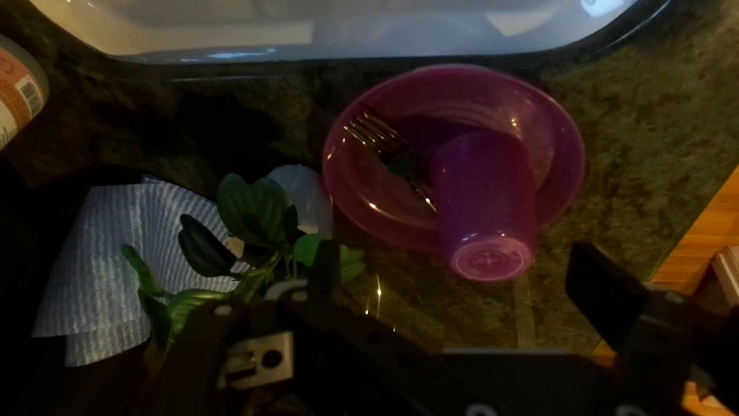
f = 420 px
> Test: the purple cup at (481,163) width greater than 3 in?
no
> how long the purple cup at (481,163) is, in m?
roughly 0.101 m
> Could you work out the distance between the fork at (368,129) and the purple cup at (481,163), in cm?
roughly 8.0 cm
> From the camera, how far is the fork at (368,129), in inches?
roughly 11.5 in
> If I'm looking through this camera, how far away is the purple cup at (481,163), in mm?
roughly 277 mm
